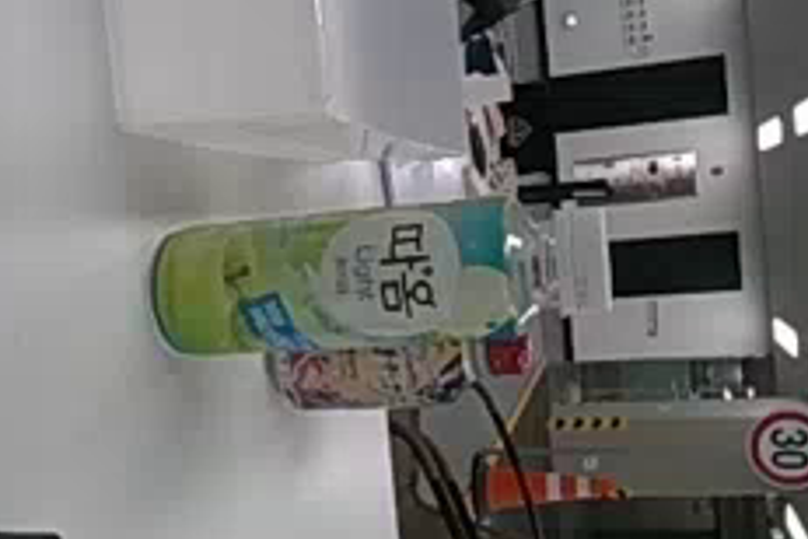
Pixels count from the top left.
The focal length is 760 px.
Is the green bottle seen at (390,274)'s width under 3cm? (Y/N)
N.

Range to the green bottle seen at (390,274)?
It's roughly 0.296m from the lens.

